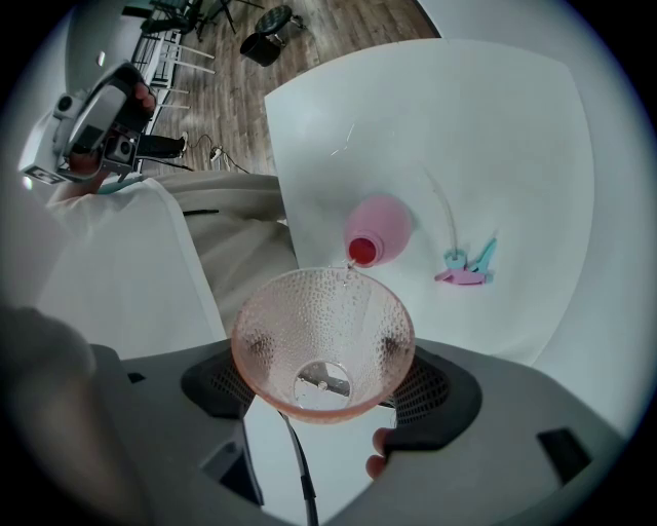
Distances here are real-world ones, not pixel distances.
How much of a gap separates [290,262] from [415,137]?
12.82 inches

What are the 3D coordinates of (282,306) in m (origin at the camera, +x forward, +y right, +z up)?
(0.082, -0.023, -0.025)

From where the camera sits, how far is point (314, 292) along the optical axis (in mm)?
87

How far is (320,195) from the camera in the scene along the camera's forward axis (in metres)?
0.27

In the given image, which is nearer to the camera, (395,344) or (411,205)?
(395,344)

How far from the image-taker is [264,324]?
0.07m

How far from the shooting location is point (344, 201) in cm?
25.1

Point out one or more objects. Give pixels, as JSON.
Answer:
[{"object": "white table", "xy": [462, 122]}, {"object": "clear pink dimpled cup", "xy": [323, 344]}, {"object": "round pink container", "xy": [375, 233]}]

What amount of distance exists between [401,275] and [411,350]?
0.22 metres

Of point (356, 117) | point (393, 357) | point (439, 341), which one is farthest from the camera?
point (439, 341)

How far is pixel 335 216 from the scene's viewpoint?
0.881 ft

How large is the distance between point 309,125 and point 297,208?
153 mm

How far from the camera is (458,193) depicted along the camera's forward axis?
6.74 inches

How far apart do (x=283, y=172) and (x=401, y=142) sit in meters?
0.21

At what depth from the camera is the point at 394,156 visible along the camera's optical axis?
7.55 inches

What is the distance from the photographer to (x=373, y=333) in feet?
0.26

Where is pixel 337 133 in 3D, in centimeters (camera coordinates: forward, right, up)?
(21.0, 1.9, 20.6)

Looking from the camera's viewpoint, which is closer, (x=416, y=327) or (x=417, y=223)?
(x=417, y=223)
